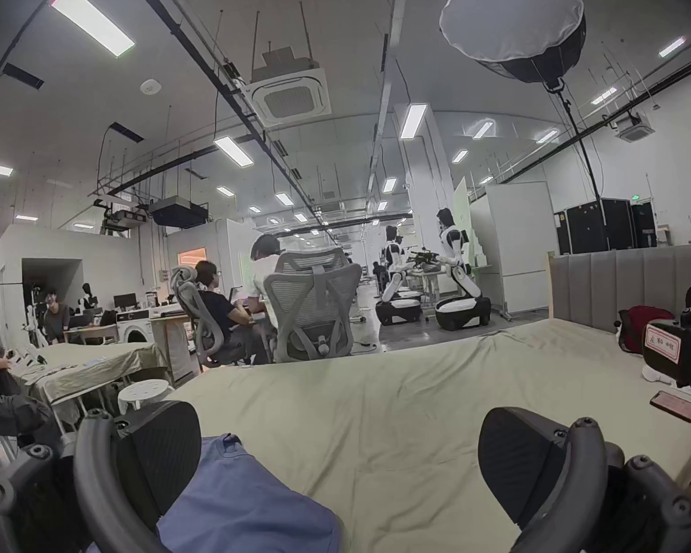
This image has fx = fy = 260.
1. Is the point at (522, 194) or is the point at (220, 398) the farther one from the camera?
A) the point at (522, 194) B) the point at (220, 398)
A)
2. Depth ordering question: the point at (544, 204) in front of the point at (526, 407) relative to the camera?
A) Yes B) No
B)
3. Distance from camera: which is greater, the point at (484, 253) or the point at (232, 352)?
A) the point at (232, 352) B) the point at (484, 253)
B)
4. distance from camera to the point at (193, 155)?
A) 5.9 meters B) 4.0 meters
B)
